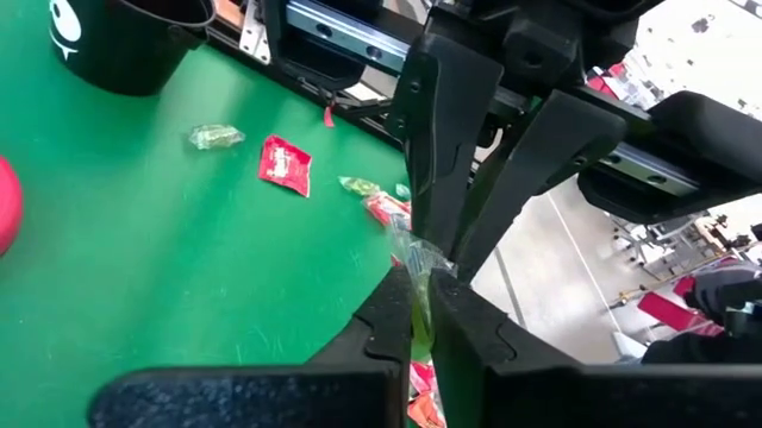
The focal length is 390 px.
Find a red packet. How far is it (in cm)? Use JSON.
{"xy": [283, 162], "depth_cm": 52.5}
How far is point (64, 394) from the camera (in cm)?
25.5
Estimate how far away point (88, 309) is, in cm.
29.0
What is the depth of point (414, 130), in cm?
14.7
